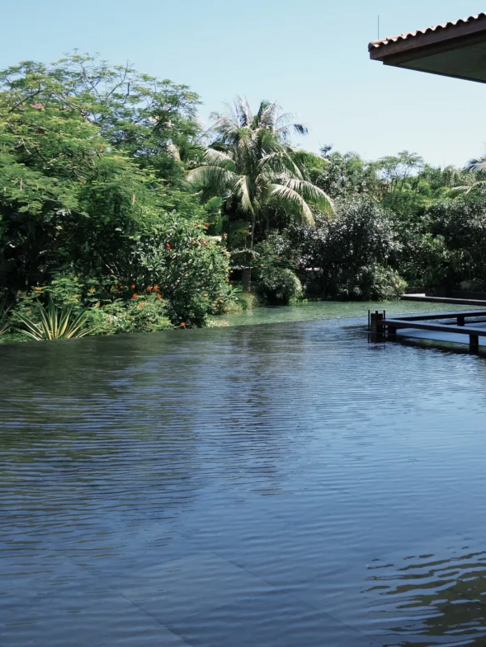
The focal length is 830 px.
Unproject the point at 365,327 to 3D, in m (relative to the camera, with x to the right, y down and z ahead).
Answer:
(2.35, 0.07, 15.85)

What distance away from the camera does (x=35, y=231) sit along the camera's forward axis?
49.0 feet

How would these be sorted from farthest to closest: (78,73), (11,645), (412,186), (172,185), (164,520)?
(412,186)
(78,73)
(172,185)
(164,520)
(11,645)

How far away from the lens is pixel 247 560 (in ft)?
14.8

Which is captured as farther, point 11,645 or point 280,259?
point 280,259

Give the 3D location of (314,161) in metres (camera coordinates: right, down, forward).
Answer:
(2.26, -5.10, 25.80)

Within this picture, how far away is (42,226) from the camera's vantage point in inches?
593

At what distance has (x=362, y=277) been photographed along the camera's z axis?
23.4 m

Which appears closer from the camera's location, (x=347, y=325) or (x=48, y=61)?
(x=347, y=325)

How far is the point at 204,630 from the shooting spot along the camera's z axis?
3.73 m

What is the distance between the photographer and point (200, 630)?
3.72m

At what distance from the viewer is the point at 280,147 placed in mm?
24802

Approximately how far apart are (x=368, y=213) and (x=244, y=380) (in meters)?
14.0

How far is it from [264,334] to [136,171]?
4465 mm

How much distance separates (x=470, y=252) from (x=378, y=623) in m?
21.2

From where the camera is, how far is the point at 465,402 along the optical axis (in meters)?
8.60

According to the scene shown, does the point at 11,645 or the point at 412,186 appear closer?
the point at 11,645

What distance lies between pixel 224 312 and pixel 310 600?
673 inches

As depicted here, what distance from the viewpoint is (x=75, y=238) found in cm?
1541

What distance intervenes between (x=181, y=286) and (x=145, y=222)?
1.62 meters

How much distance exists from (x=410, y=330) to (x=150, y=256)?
5111 mm

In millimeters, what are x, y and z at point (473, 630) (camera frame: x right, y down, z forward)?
(994, 1314, 3693)

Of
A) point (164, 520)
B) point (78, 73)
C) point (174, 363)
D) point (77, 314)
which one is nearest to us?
point (164, 520)
